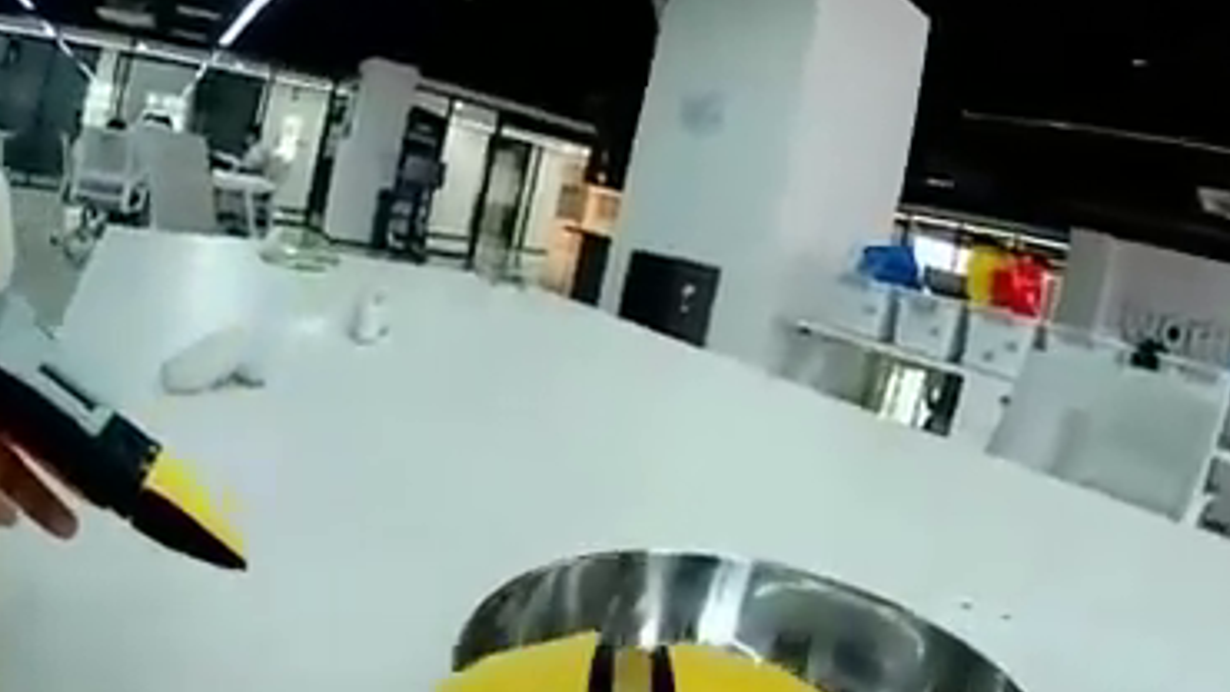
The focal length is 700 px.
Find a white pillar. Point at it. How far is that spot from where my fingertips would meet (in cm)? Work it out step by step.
Where the fingertips would meet: at (684, 592), depth ≈ 12.8 cm
White pillar: at (782, 84), depth ≈ 291.7 cm
Forward = object depth - fingertip depth = 291.7 - 12.8 = 278.9 cm
Right of the fingertips ≈ 67.5 cm
Down from the fingertips ≈ -102.5 cm
Total distance = sqrt(forward^2 + right^2 + down^2) = sqrt(278.9^2 + 67.5^2 + (-102.5)^2) = 304.7 cm
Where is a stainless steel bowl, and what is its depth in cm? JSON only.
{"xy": [895, 673], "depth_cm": 22.7}
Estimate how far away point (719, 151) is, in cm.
313.3
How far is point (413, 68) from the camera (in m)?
5.742
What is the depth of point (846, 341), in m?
2.694
